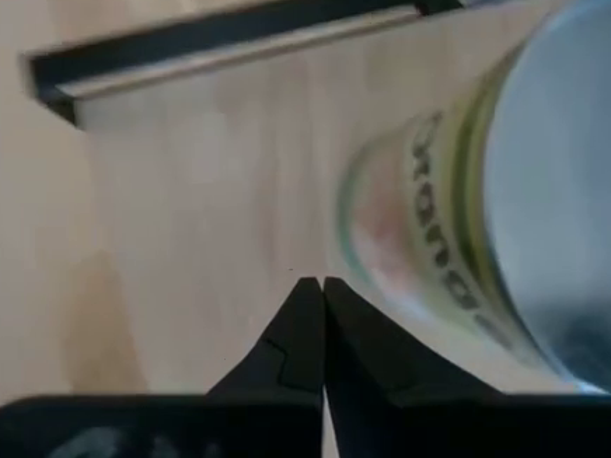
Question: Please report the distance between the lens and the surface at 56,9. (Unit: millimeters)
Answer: About 285 millimeters.

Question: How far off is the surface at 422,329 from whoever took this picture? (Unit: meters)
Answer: About 0.142 meters.

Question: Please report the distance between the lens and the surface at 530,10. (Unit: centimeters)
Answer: About 17.1 centimeters.

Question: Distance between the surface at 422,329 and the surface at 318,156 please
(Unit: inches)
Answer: About 2.6 inches.

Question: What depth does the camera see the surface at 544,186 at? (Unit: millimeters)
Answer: About 77 millimeters.

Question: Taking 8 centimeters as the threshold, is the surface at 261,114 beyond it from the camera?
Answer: Yes.

